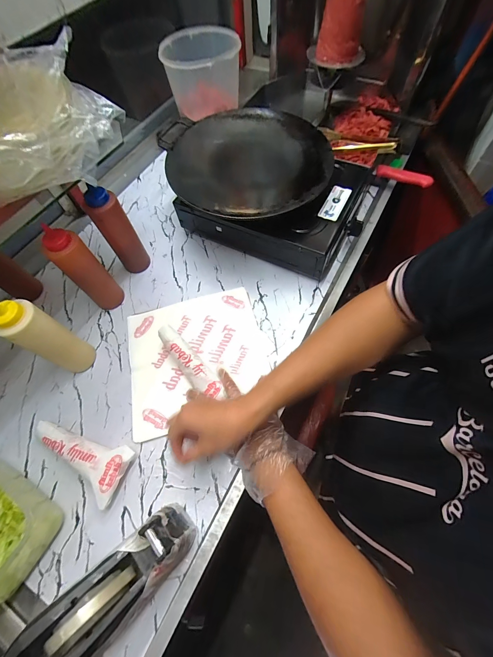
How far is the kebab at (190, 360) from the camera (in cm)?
50.9
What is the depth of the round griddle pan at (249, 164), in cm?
58.8
